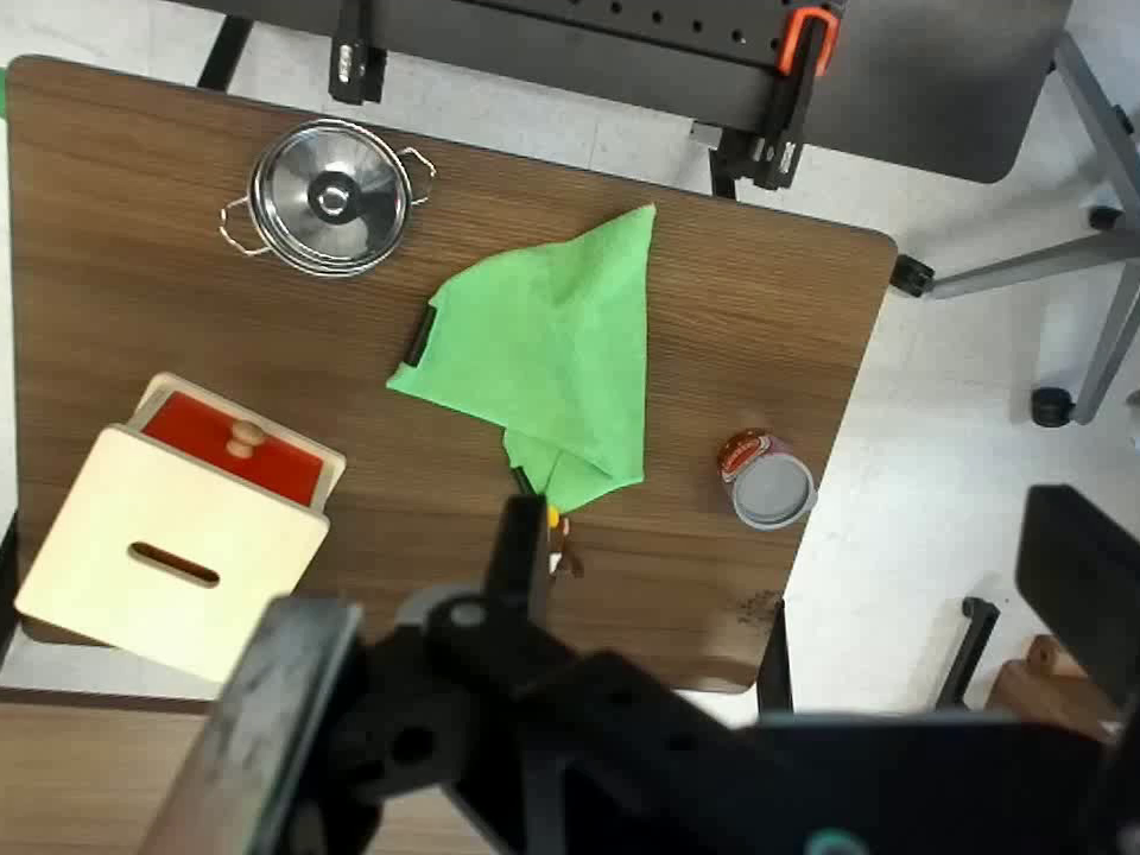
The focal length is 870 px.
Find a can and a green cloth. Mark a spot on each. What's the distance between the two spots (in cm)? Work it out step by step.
Can: at (772, 491), depth ≈ 68.7 cm
Green cloth: at (552, 344), depth ≈ 62.3 cm
Gap in the image plane ≈ 19.9 cm
Depth gap = 68.7 - 62.3 = 6.4 cm
Total distance = sqrt(gap in the image plane^2 + depth gap^2) = sqrt(19.9^2 + 6.4^2) = 20.9 cm
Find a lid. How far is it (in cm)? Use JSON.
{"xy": [310, 210], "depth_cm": 56.0}
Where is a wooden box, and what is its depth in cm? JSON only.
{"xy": [178, 533], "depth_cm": 56.2}
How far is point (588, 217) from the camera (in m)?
0.62
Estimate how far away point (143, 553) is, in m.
0.57
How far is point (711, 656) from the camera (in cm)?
78.2
